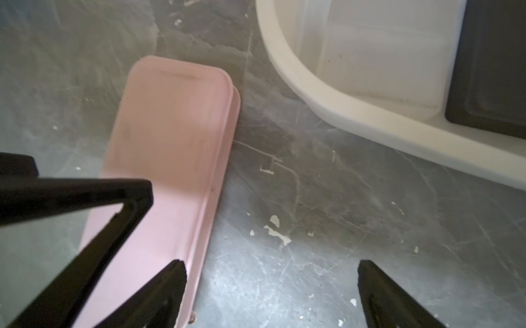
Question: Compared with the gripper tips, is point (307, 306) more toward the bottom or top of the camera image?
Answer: bottom

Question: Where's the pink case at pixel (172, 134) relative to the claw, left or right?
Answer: left

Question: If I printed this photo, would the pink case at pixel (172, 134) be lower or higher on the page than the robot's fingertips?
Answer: higher

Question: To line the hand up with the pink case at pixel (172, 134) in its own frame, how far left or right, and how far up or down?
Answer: left by 7.4 centimeters and up by 4.3 centimeters

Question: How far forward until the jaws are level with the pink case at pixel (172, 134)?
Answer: 7.5 centimeters

